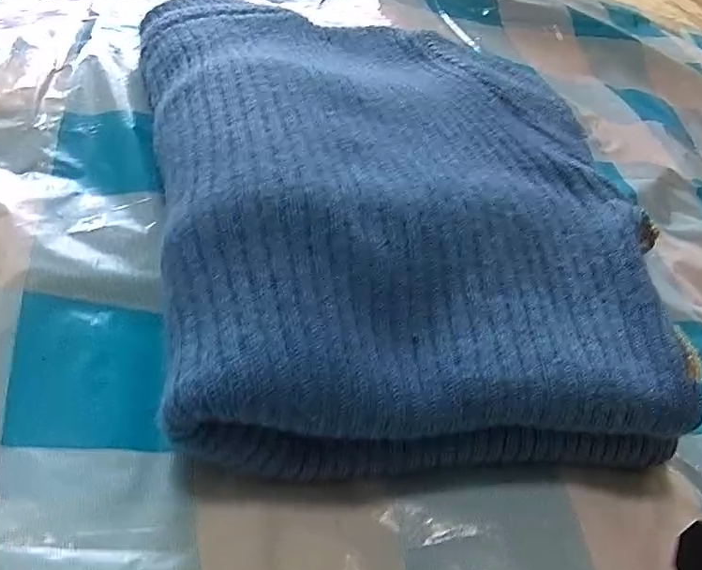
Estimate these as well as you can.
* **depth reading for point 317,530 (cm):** 17.6
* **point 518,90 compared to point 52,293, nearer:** point 52,293
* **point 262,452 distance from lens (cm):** 17.5
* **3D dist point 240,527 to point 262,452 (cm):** 2.1
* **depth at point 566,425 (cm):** 18.8
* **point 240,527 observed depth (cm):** 17.2
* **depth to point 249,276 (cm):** 18.1
